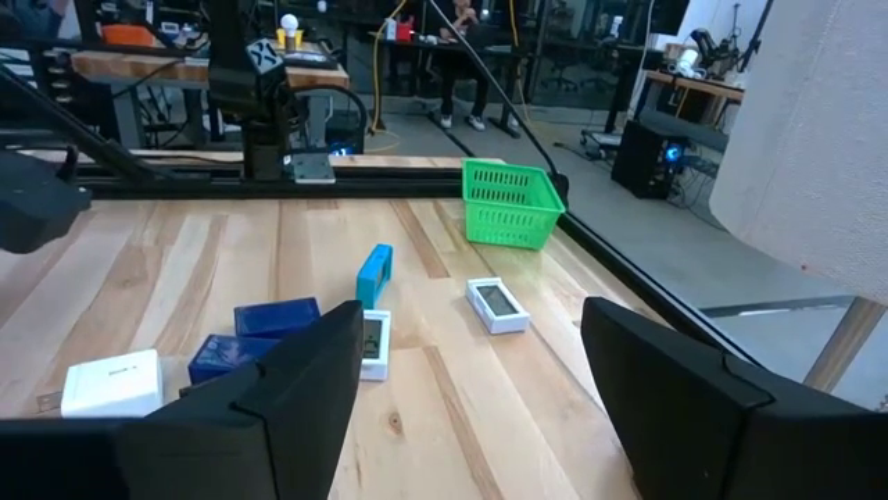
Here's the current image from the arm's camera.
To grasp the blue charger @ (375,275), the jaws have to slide left.
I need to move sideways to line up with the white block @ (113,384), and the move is 19.9cm to the left.
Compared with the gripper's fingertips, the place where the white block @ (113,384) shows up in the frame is lower.
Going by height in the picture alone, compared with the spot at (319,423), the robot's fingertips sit higher.
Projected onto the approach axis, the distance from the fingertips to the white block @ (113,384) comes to 11.6cm.
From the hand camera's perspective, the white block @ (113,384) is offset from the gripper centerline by 10.8cm down.
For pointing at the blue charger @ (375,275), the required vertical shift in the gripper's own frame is down.
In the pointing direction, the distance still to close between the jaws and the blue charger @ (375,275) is 25.2cm.
